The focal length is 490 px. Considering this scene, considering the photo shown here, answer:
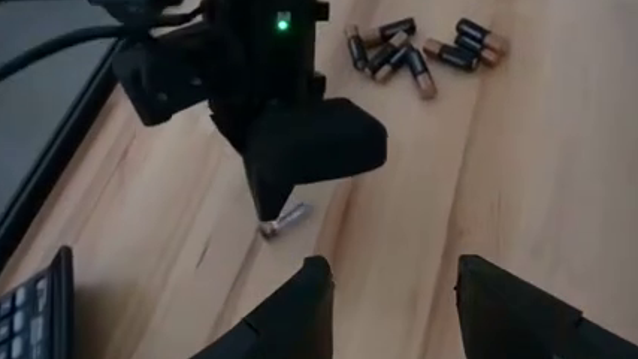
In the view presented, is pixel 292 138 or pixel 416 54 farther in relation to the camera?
pixel 416 54

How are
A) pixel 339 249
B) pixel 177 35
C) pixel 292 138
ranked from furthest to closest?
pixel 339 249, pixel 177 35, pixel 292 138

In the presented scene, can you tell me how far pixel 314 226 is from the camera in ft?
1.21

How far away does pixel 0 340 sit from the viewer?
0.38 m

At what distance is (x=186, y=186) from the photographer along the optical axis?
43.3 centimetres

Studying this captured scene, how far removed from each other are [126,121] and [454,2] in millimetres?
344

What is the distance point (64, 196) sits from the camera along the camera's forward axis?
1.565ft

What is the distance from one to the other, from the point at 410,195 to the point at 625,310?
154mm

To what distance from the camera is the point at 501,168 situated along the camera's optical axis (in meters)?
0.34

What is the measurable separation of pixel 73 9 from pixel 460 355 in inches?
105.07

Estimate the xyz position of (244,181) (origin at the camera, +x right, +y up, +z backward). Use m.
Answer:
(-0.063, -0.002, -0.414)

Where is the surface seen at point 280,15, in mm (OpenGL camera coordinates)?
(-20, 86, -259)

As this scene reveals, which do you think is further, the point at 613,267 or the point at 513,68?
the point at 513,68

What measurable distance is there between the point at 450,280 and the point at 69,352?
270 mm

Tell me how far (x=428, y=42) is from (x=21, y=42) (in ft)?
8.51

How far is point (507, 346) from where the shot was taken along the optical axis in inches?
2.95

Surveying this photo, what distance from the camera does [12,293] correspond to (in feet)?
1.29

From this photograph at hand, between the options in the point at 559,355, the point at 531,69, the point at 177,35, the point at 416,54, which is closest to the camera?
the point at 559,355

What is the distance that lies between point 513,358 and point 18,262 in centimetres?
48.8

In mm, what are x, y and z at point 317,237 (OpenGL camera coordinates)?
(-1, -43, -362)

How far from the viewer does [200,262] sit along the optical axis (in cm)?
38.5

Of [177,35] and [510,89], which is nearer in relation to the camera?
[177,35]

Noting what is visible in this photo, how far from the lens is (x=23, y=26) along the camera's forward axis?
250.4cm
